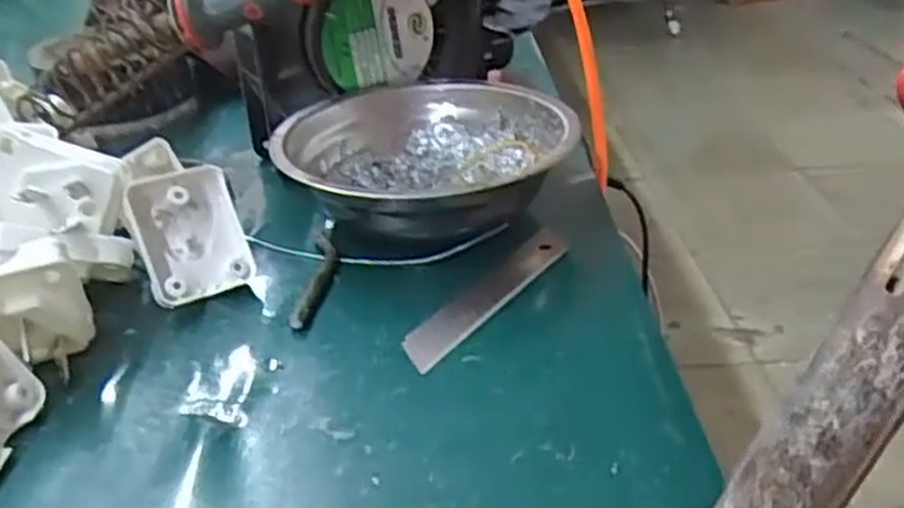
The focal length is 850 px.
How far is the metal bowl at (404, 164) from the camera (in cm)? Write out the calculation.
Endpoints: (270, 160), (579, 130)
Real size ≈ 13.7 cm
Apparent size = sqrt((579 - 270)^2 + (160 - 130)^2) = 310 px
Distance from the camera = focal length * real size / apparent size = 850 * 13.7 / 310 = 37.6 cm
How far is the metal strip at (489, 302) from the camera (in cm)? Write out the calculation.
Endpoints: (410, 360), (556, 234)
Real size ≈ 7.2 cm
Apparent size = sqrt((556 - 410)^2 + (360 - 234)^2) = 193 px
Distance from the camera = focal length * real size / apparent size = 850 * 7.2 / 193 = 31.7 cm
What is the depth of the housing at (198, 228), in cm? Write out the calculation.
Endpoints: (164, 173), (208, 297)
Real size ≈ 5.0 cm
Apparent size = sqrt((208 - 164)^2 + (297 - 173)^2) = 132 px
Distance from the camera = focal length * real size / apparent size = 850 * 5.0 / 132 = 32.2 cm
